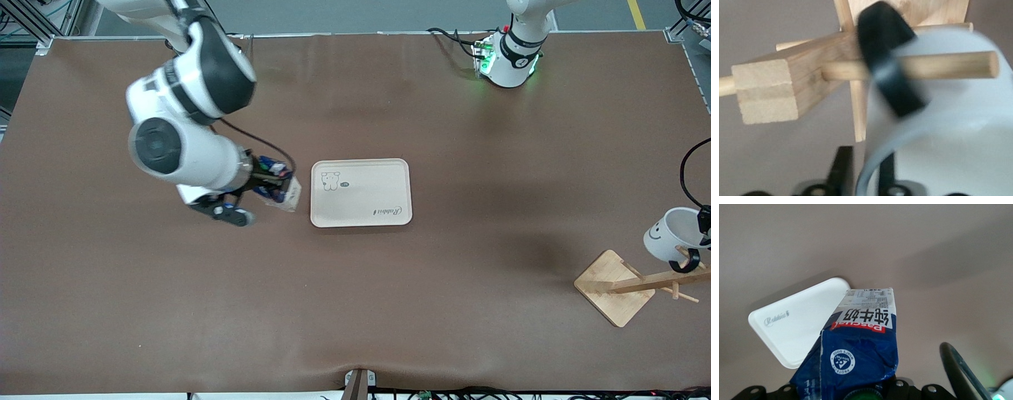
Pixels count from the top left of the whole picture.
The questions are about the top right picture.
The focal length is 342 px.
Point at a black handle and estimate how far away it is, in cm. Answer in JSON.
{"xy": [887, 57], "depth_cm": 12.8}
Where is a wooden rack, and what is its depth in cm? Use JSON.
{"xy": [773, 88], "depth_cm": 13.0}
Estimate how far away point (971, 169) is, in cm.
19.6
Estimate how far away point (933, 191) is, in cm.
19.5
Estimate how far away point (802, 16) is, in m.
0.483
